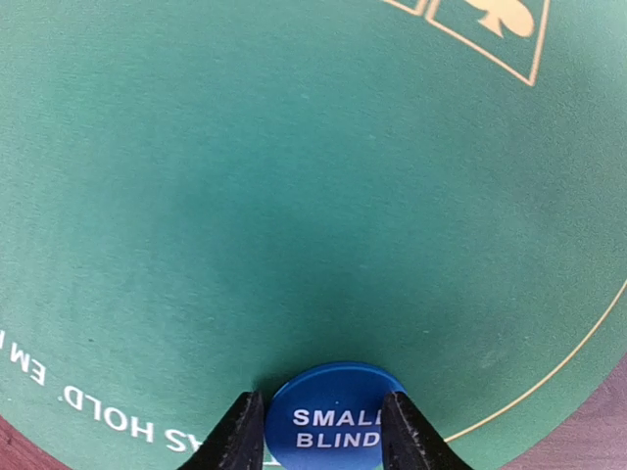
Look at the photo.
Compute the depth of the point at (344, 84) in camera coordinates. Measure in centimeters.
That's 8.6 centimeters.
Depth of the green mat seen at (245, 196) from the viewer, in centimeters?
It's about 8.8 centimeters away.
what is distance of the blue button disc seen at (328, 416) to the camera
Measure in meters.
Roughly 0.090 meters from the viewpoint.
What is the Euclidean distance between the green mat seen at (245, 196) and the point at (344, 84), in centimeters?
I get 4.1 centimeters.
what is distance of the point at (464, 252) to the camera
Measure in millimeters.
I'd estimate 94 millimeters.
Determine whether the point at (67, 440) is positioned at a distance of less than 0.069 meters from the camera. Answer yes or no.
No
